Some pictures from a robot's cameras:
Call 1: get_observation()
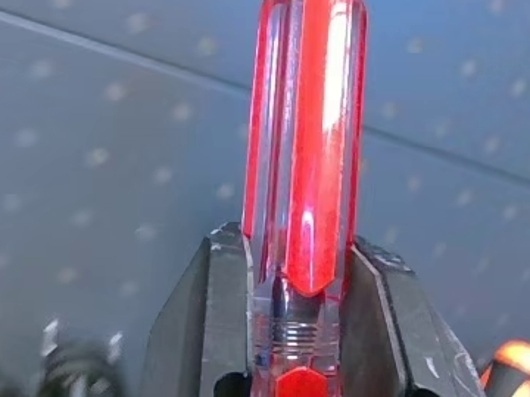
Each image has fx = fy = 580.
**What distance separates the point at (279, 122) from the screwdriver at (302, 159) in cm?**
1.0 cm

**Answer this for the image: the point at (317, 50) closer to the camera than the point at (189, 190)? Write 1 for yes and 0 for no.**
1

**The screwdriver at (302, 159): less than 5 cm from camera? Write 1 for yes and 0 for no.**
0

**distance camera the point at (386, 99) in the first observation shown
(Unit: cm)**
22.5 cm

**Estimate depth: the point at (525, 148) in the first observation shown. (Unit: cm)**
24.3 cm

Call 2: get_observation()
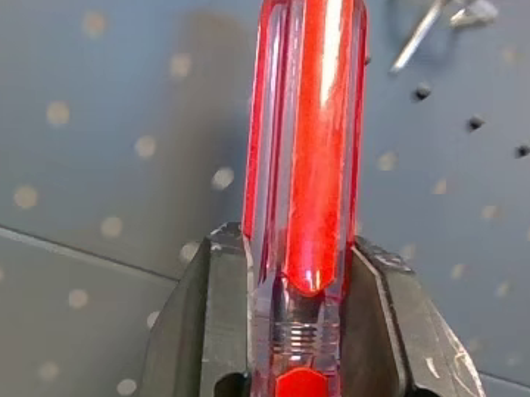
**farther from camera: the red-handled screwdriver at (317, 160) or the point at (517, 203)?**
the point at (517, 203)

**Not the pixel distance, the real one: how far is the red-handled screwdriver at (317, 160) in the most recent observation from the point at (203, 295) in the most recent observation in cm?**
3.5 cm

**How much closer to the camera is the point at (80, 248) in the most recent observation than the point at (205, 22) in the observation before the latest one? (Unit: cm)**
3.4 cm

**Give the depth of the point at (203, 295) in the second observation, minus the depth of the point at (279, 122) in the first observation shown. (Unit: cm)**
-2.3 cm

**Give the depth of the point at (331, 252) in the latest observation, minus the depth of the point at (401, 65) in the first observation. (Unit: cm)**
-11.1 cm

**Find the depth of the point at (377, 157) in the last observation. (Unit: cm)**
19.9 cm

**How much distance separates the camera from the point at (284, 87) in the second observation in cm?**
11.6 cm

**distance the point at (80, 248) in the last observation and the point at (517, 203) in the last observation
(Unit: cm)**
16.2 cm

